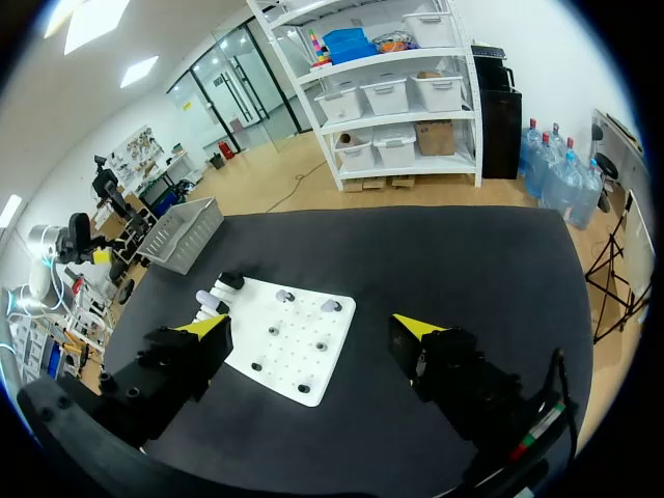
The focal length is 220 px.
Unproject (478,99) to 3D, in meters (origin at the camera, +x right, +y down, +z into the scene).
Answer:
(0.940, -0.841, 0.816)

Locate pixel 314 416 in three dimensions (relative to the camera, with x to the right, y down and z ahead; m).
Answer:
(-0.005, 0.213, 0.205)

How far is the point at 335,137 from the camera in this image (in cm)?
166.1

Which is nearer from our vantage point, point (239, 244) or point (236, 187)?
point (239, 244)

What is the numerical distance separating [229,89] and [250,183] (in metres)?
2.23

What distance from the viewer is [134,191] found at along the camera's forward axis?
3.03 metres

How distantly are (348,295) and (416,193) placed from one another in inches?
56.53

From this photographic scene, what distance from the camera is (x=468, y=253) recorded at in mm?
272

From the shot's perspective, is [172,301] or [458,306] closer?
[458,306]

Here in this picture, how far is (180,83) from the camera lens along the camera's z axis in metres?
3.06

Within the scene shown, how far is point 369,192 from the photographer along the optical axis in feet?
5.62

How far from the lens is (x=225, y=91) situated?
10.482ft

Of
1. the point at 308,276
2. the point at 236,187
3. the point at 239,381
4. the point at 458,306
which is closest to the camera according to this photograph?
the point at 458,306

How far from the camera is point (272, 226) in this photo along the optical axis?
1.644ft

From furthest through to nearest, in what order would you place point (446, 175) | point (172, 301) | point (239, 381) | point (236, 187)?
1. point (236, 187)
2. point (446, 175)
3. point (172, 301)
4. point (239, 381)

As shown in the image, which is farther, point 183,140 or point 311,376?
point 183,140

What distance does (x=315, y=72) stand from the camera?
3.641ft

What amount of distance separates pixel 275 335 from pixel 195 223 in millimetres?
400

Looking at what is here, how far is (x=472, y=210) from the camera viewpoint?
31.6 centimetres

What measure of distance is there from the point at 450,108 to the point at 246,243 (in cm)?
132.4

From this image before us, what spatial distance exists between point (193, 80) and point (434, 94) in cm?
456.5

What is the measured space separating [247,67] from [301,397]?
12.941 feet

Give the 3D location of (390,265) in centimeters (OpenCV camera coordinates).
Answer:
(10.8, 3.5, 31.7)
